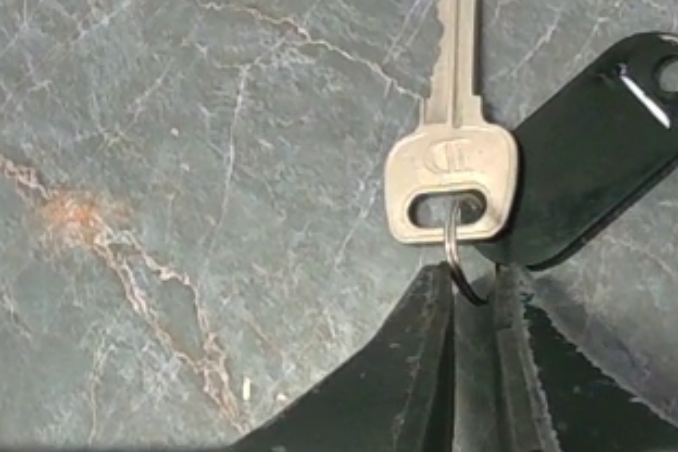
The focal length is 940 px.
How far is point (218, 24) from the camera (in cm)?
18.3
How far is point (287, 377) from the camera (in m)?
0.16
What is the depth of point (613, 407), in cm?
8.9
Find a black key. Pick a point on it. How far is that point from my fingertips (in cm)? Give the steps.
Where the fingertips would meet: at (472, 283), depth ≈ 15.0 cm
Black key: at (618, 129), depth ≈ 15.3 cm
Forward = object depth - fingertip depth = 15.3 - 15.0 = 0.3 cm
Right of the fingertips ≈ 2.4 cm
Down from the fingertips ≈ -2.5 cm
Distance = √(forward² + right² + down²) = √(0.3² + 2.4² + (-2.5)²) = 3.5 cm
